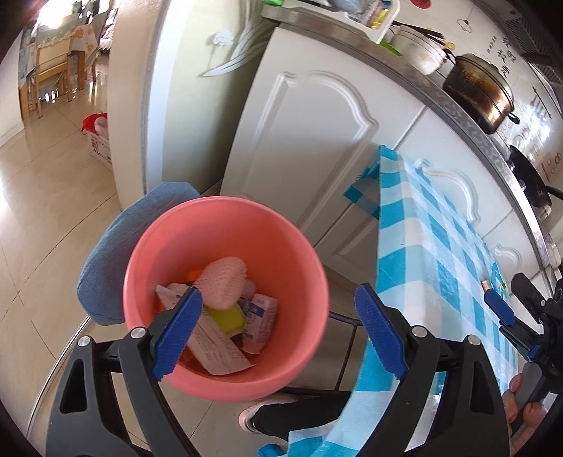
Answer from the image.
Query: What is the Euclidean distance between the point at x=312, y=126 and the point at x=281, y=267, in m? A rough figure will do.
Result: 0.38
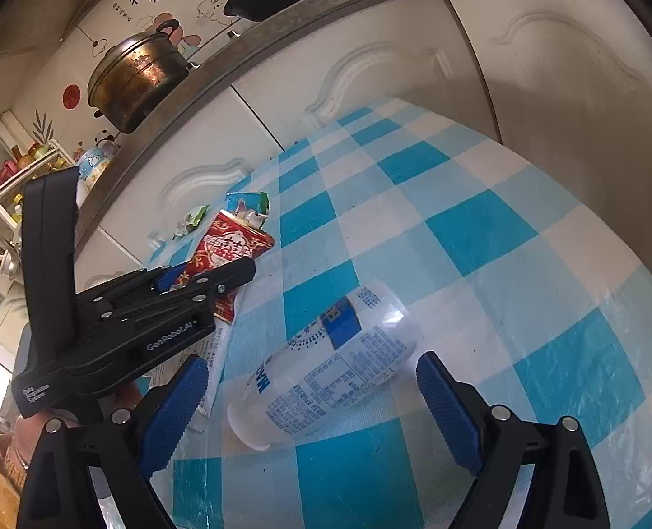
Query: What is the Euclidean distance between the point at x=332, y=70 and the point at x=244, y=154, in m? A rough figure will do.
Result: 0.21
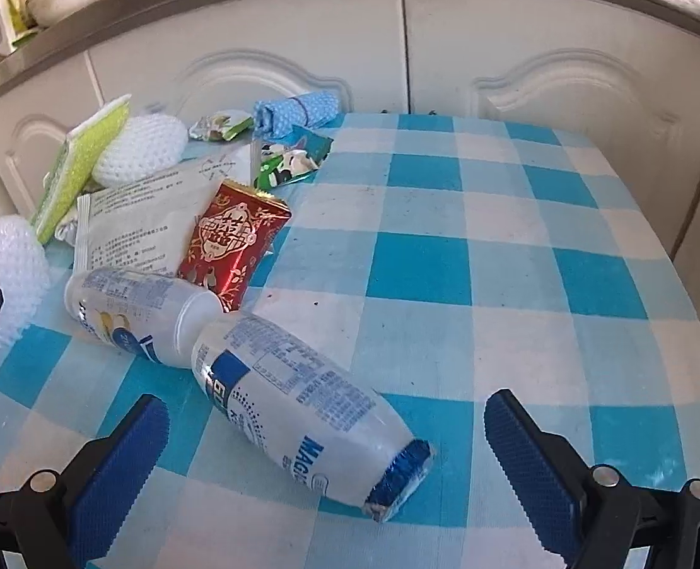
Query: What is the Euclidean distance between the point at x=403, y=438 and the point at x=153, y=316, in m? A rough figure will do.
Result: 0.11
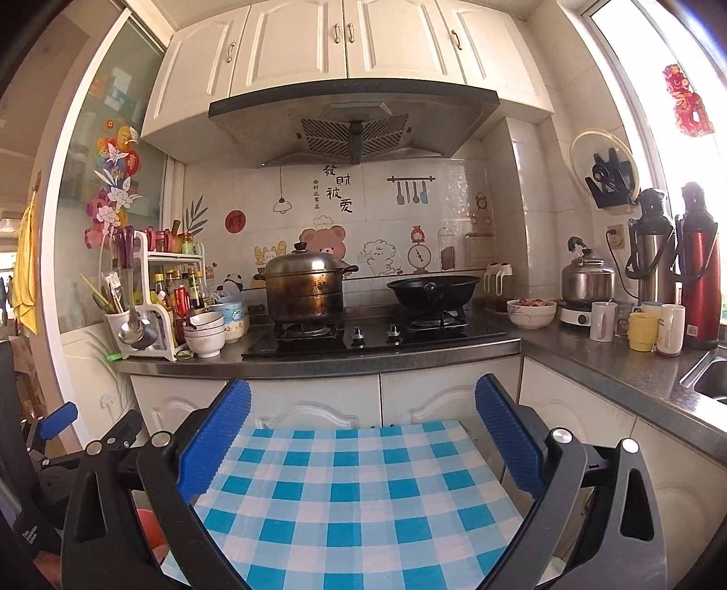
Query: What is the Euclidean distance between the point at x=204, y=166 and the point at x=527, y=230, in m? A rough figure will do.
Result: 1.46
